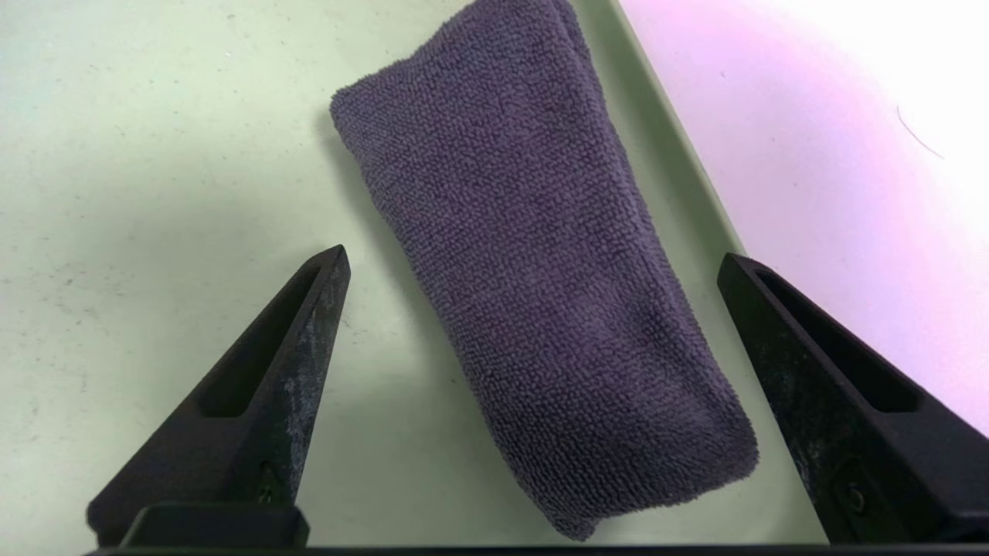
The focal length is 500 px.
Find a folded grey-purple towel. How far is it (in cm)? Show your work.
Position in the image: (542, 294)
Edge pixels: (438, 30), (643, 508)
Size in pixels = sqrt((643 - 438)**2 + (508 - 30)**2) = 520 px
Actual size ~ 11.2 cm
Distance = focal length * actual size / size in pixels = 500 * 11.2 / 520 = 10.8 cm
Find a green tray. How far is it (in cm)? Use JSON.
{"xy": [155, 154], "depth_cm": 13.7}
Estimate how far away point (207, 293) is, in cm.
13.2
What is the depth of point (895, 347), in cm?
15.5
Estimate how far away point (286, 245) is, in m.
0.137
